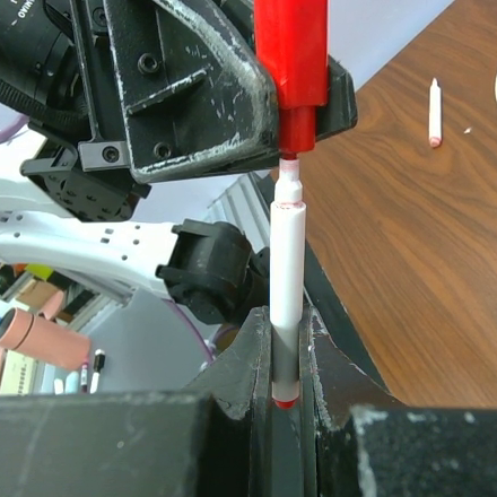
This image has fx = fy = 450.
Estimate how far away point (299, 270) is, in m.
0.12
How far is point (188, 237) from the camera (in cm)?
42.6
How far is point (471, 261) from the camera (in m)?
0.40
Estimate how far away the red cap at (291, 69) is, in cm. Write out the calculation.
Real span ≈ 1.3 cm
Edges: (267, 69), (328, 69)
Apparent span = 328 - 267 = 61 px
Distance from the camera = focal length · real span / apparent span = 450 · 1.3 / 61 = 9.6 cm
